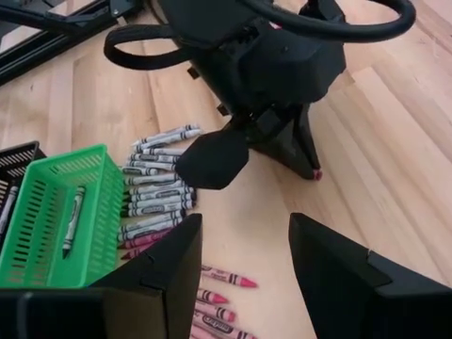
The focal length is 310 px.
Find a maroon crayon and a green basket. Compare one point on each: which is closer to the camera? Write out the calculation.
Maroon crayon: at (210, 272), depth ≈ 28.7 cm
Green basket: at (35, 266), depth ≈ 33.7 cm
Comparison: 28.7 < 33.7
Answer: maroon crayon
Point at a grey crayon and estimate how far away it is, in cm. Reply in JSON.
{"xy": [187, 127], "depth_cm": 36.7}
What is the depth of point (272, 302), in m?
0.258
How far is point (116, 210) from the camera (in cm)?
34.1
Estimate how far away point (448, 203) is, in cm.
24.8
